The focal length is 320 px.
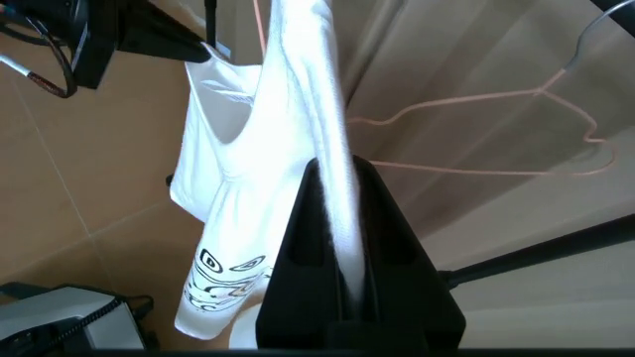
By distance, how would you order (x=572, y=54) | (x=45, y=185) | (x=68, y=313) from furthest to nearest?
(x=45, y=185) > (x=68, y=313) > (x=572, y=54)

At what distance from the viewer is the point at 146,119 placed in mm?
1271

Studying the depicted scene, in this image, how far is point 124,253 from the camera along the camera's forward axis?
106.1 centimetres

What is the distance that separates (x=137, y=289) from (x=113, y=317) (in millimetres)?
236

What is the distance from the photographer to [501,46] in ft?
1.686

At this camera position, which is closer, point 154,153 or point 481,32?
point 481,32

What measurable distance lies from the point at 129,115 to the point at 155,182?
0.310 metres

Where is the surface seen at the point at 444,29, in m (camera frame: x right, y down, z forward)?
(0.231, -0.261, 0.567)

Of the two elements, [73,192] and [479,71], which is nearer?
[479,71]

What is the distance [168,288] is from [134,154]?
0.516 m

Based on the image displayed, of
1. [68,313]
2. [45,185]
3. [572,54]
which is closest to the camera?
[572,54]

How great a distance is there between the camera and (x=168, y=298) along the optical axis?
1.046 m

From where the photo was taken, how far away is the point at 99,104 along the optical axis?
1.245 metres

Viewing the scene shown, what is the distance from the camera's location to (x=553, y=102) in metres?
0.505

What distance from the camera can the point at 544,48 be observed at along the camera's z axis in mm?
467

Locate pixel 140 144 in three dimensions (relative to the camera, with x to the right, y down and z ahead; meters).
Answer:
(-0.669, -0.123, 1.224)

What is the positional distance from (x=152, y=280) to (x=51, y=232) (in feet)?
1.168

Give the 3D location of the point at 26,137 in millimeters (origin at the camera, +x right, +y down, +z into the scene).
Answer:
(-1025, -138, 1126)

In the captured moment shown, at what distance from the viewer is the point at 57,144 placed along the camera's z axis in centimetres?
114.2

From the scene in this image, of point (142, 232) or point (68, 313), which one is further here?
point (142, 232)

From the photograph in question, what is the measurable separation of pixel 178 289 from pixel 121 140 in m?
0.602

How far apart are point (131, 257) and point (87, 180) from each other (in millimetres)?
322

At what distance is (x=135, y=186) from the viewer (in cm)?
115.7
